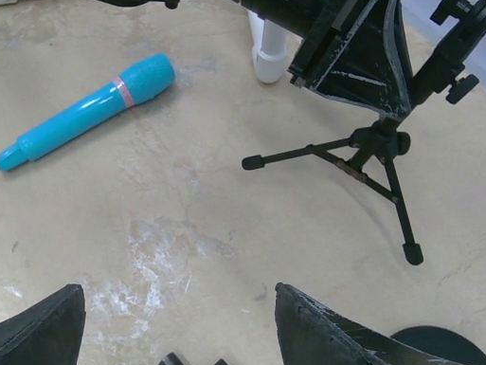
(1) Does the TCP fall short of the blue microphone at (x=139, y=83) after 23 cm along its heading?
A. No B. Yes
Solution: B.
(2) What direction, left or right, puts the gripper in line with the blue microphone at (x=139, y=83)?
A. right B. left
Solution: B.
